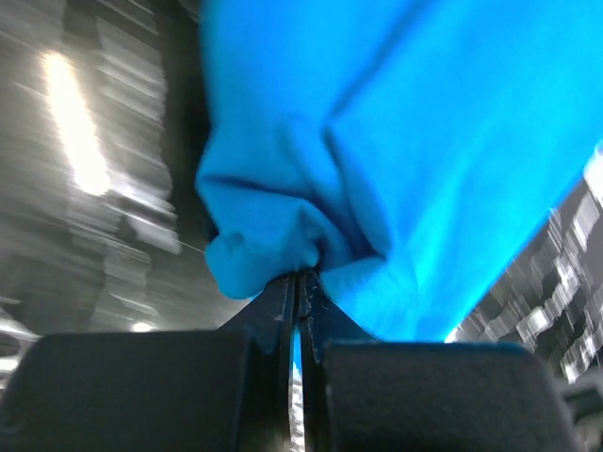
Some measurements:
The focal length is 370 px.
Give me the direct distance from the spot at 269,278 to the spot at 294,282. [cm] Digits only.
=> 0.9
distance camera the spot at 452,329
[cm] Digits only.
=> 19.8
Of the spot at 269,278 and the spot at 390,294, which lies nearer to the camera?
=> spot at 269,278
What's the camera's distance to the spot at 104,74, in cm? Digits only.
=> 10.5
Can you estimate how far the spot at 104,74 is from the spot at 390,294, in cm? Digits only.
=> 12.9
I need to know if the spot at 87,312 is closer than 20 cm to the camera.
=> yes
